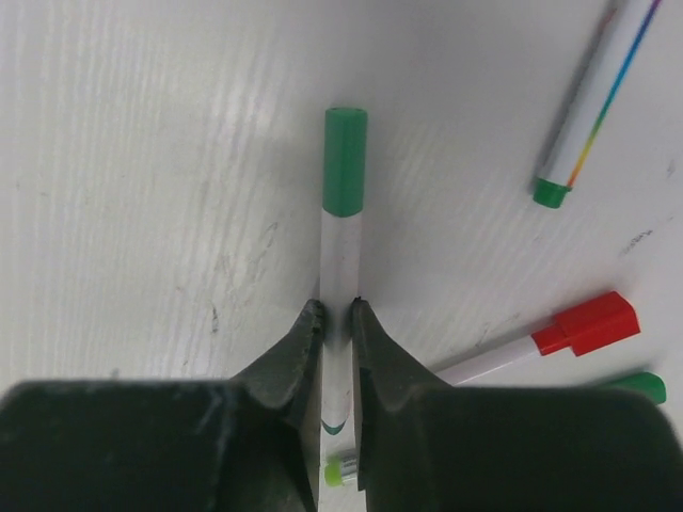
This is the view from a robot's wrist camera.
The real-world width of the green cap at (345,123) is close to 0.011 m.
